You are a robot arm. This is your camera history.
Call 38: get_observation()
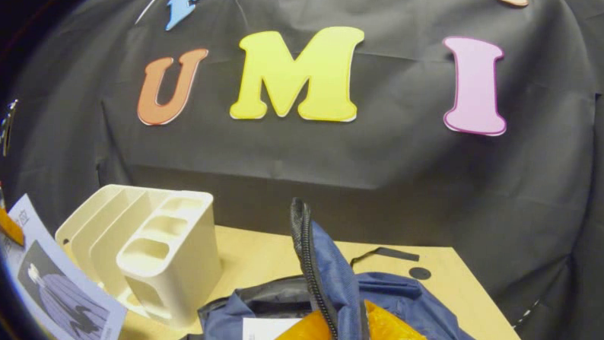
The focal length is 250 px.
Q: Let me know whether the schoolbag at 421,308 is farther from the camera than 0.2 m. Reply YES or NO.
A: YES
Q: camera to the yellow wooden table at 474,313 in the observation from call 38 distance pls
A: 0.309 m
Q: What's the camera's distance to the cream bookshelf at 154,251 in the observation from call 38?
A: 0.345 m
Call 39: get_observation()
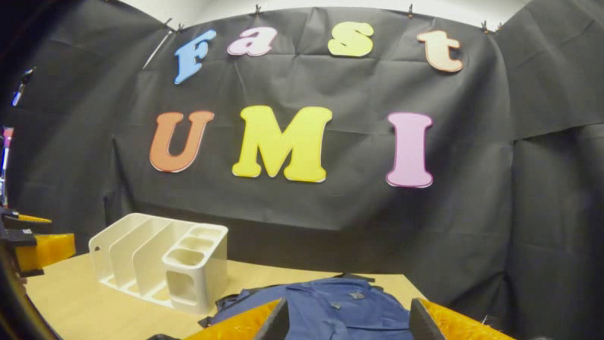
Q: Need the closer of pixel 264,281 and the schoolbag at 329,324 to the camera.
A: the schoolbag at 329,324
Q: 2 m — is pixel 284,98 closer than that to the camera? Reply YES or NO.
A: YES
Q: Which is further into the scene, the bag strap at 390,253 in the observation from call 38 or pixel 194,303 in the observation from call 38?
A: the bag strap at 390,253 in the observation from call 38
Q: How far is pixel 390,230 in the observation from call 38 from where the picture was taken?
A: 0.618 m
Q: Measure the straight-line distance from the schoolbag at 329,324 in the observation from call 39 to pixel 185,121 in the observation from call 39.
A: 1.059 m
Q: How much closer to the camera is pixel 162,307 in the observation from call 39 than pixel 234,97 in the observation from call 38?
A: 0.265 m
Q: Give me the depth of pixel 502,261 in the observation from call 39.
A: 0.615 m
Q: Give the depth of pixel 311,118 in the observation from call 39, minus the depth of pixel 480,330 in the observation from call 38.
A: 0.674 m
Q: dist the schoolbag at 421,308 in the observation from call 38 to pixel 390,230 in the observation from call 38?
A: 0.337 m
